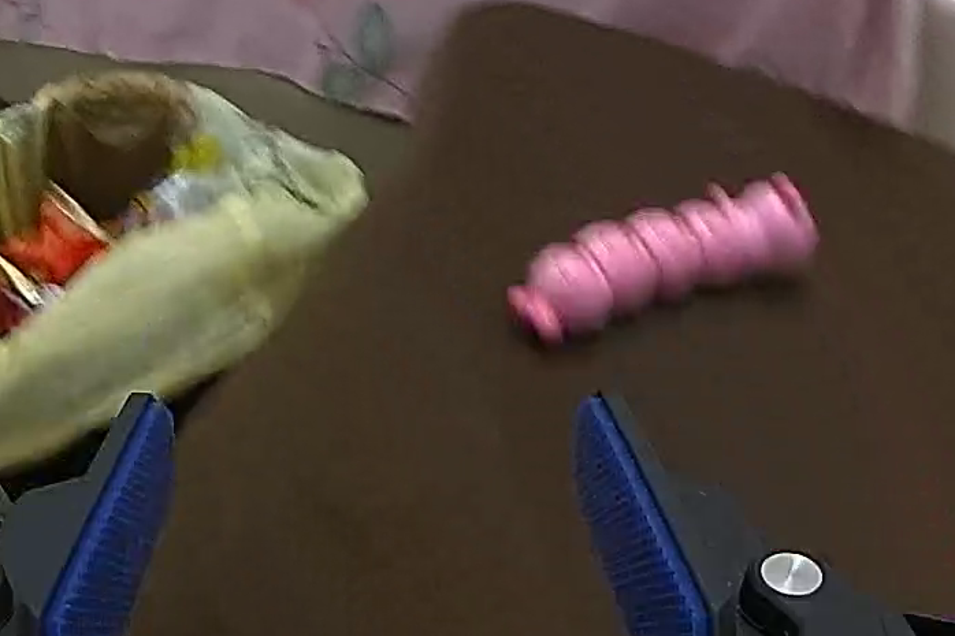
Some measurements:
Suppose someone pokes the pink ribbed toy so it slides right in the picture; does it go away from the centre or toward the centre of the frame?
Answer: Away from the centre.
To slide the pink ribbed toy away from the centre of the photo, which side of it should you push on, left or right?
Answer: Left.
